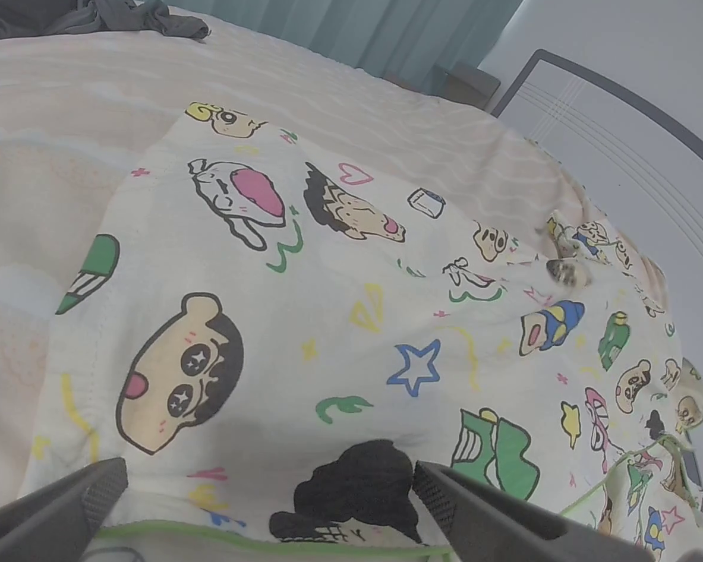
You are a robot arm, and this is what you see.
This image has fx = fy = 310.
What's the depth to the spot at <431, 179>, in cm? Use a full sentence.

From where the picture was taken, the spot at <431, 179> is about 30.9 cm away.

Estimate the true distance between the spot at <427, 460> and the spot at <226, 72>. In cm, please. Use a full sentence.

From the spot at <427, 460> to the spot at <226, 72> it is 36.9 cm.

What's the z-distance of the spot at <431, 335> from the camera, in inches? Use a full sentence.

The range from the camera to the spot at <431, 335> is 5.2 in.

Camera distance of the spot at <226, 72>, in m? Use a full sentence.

The z-distance from the camera to the spot at <226, 72> is 0.278 m.

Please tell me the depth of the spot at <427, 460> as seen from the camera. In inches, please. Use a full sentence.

The spot at <427, 460> is at a depth of 3.8 in.

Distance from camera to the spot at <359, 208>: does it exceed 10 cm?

Yep

